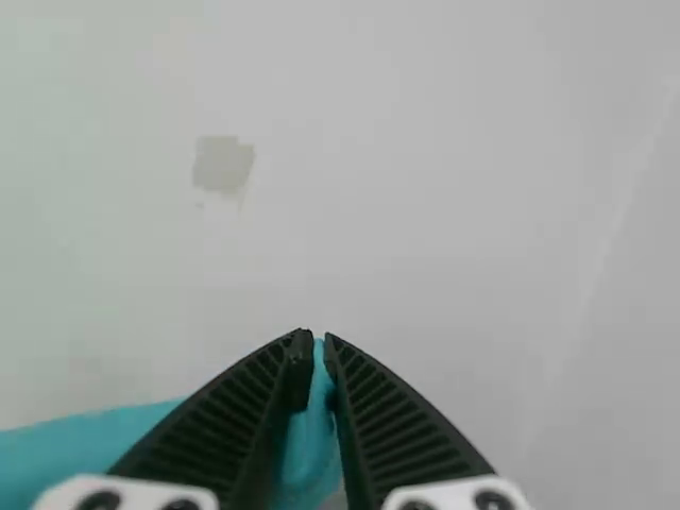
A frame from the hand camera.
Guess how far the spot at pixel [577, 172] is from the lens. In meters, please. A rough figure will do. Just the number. 0.64
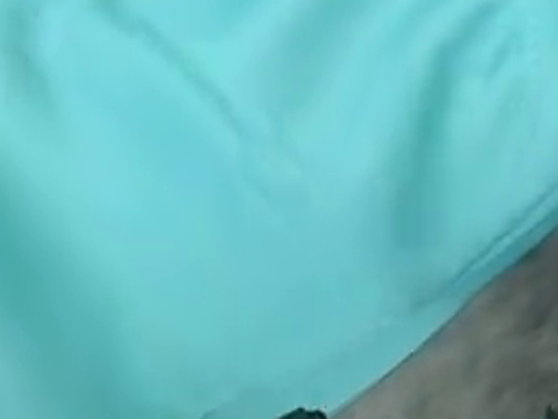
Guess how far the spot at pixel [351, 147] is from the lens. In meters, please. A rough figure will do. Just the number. 0.18
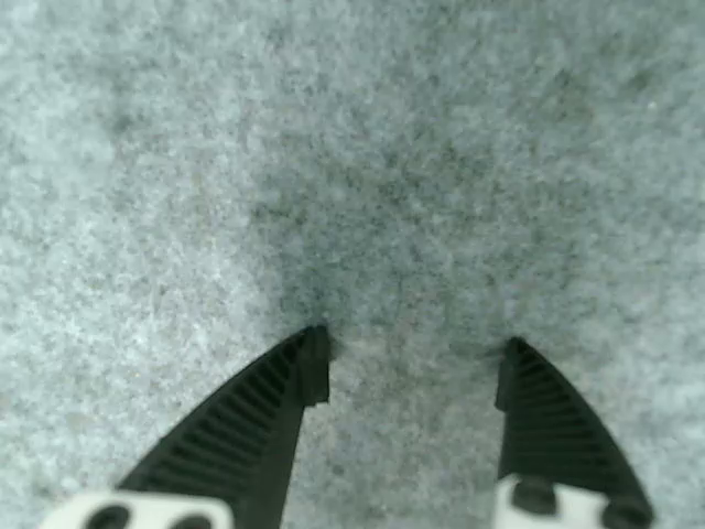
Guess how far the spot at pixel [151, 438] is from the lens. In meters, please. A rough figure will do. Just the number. 0.12
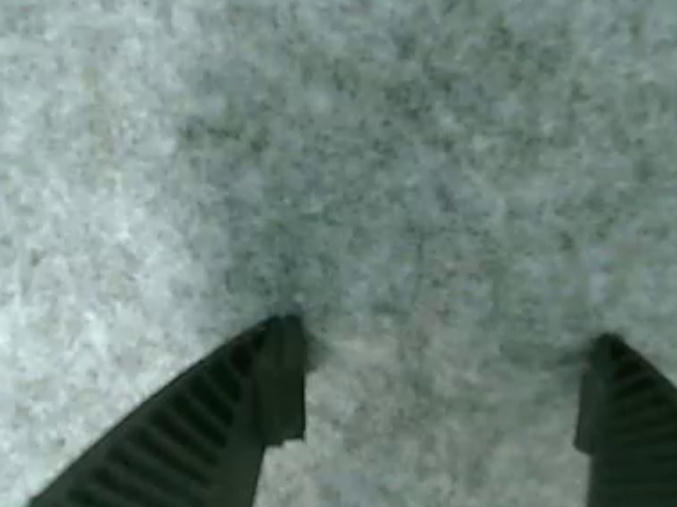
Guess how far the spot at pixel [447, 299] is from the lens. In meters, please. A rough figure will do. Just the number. 0.11
